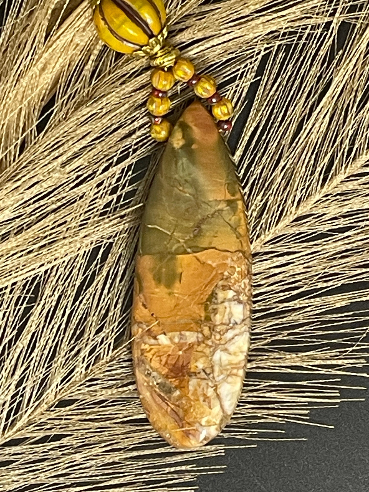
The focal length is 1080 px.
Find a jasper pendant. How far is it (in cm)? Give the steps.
Location: (193, 286)
Edges: (188, 446), (198, 104)
Size in pixels = √((198 − 188)² + (446 − 104)²) = 342 px
True size ≈ 6.0 cm
Depth = focal length × true size / size in pixels = 1080 × 6.0 / 342 = 18.9 cm
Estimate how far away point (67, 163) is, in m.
0.189
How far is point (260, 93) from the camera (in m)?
0.195
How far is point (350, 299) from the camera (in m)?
0.201
